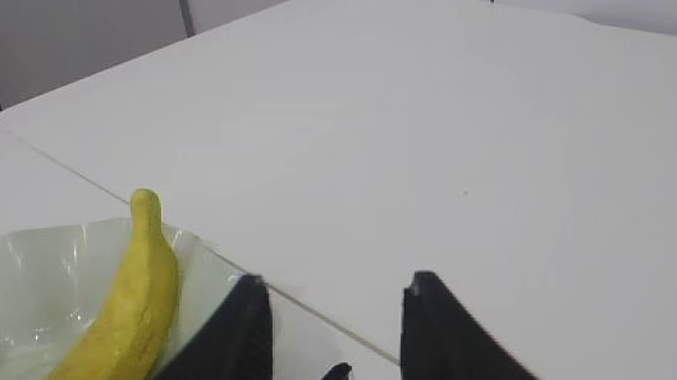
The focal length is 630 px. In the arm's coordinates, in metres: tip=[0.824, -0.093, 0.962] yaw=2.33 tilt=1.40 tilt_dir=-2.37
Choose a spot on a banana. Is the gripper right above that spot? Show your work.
Banana: pixel (94, 356)
Spot straight below the gripper: below the image
Gap right in the image: about -0.132 m
Gap up in the image: about 0.132 m
Image right, in the arm's axes = (cos(yaw), sin(yaw)) = (cos(2.33), sin(2.33)) = (-0.688, 0.725)
Image up, in the arm's axes = (-sin(yaw), cos(yaw)) = (-0.725, -0.688)
Move = gap right * image right + gap up * image up = -0.132 * (-0.688, 0.725) + 0.132 * (-0.725, -0.688) = (-0.005, -0.187) m
New position = tip + move = (0.824, -0.093) + (-0.005, -0.187) = (0.819, -0.280) m
Distance to move = sqrt((-0.005)^2 + (-0.187)^2) = 0.187 m
Lined up (within 0.02 m)? 0.187 >= 0.02, so no
